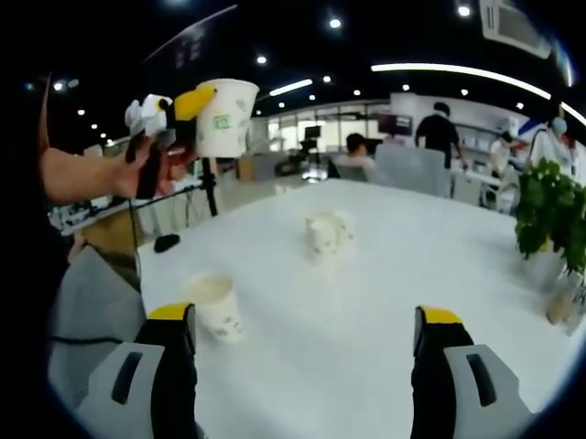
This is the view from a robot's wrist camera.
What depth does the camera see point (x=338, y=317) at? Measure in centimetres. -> about 27 cm
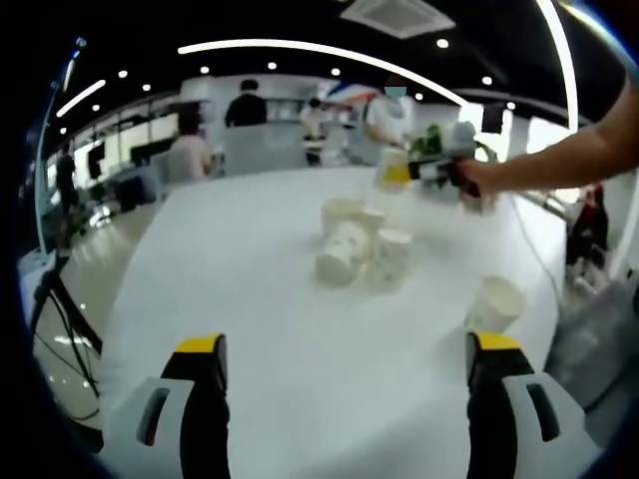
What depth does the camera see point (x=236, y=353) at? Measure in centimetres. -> about 20 cm
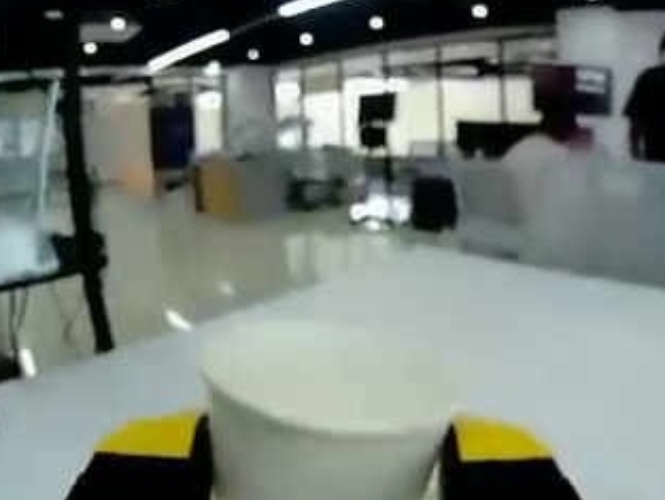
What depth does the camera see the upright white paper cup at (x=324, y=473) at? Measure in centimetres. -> about 8 cm
